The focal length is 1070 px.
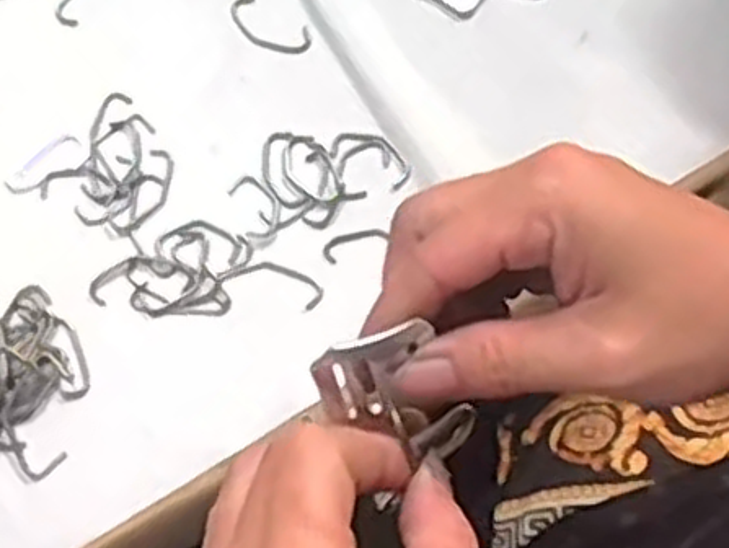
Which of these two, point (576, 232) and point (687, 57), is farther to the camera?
point (687, 57)

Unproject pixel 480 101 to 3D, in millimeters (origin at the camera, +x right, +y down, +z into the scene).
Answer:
(49, -73, 451)

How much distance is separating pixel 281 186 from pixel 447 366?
17.8 cm

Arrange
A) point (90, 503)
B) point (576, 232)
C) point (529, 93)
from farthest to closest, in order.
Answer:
point (529, 93) → point (90, 503) → point (576, 232)

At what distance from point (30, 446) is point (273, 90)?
0.173m

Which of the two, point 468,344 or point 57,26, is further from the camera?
point 57,26

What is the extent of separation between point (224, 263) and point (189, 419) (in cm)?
6.4

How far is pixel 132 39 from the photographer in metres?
0.461

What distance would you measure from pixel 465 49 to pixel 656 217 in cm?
21.1

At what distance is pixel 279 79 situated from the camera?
1.495 feet

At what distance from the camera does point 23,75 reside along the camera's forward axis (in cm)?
45.6

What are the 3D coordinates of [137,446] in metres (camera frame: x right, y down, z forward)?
(-0.087, 0.066, 0.416)

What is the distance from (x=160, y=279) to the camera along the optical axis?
16.99 inches

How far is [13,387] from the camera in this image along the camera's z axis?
16.47 inches

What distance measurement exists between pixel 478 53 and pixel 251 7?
0.333ft

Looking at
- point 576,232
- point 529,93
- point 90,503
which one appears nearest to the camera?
point 576,232

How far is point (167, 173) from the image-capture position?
444 millimetres

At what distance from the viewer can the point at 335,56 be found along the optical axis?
0.458 metres

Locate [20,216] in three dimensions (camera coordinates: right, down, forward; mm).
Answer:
(-141, -24, 440)

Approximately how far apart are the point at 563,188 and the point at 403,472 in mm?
88

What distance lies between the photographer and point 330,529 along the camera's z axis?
0.260 meters

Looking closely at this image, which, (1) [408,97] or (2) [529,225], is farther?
(1) [408,97]

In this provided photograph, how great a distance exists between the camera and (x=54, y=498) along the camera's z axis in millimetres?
410
